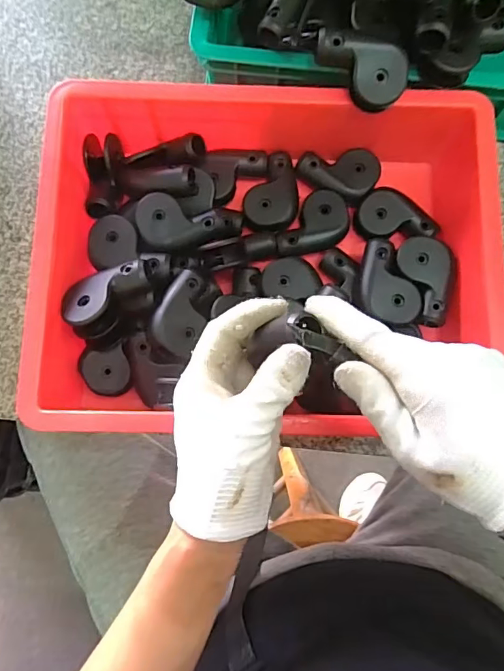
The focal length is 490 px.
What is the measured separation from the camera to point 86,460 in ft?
1.569

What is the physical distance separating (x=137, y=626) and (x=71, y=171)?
0.319 metres

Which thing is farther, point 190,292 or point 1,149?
point 1,149

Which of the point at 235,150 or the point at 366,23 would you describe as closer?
the point at 366,23

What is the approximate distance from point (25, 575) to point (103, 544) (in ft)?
2.701

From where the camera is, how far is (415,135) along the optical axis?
421mm

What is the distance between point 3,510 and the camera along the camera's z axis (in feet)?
3.622

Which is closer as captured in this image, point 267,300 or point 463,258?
point 267,300

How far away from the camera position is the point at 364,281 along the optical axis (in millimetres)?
395

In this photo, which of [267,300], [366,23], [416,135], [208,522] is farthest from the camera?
[416,135]

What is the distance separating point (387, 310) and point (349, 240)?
89 millimetres

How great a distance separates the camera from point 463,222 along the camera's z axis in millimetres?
392

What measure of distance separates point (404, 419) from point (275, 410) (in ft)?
0.216

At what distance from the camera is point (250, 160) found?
16.85 inches

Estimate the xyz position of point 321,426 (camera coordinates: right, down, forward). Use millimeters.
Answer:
(48, 62, 333)

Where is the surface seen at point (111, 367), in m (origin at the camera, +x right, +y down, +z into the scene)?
(-0.115, 0.026, 0.399)

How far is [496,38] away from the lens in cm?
37.1

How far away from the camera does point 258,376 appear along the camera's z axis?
0.262 meters

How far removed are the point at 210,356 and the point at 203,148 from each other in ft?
0.714

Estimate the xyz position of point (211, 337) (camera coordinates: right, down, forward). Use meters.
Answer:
(-0.024, 0.001, 0.285)

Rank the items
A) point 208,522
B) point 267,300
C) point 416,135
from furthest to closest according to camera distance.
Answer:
1. point 416,135
2. point 267,300
3. point 208,522

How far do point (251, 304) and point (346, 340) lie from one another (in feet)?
0.201

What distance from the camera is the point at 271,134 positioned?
0.420 metres
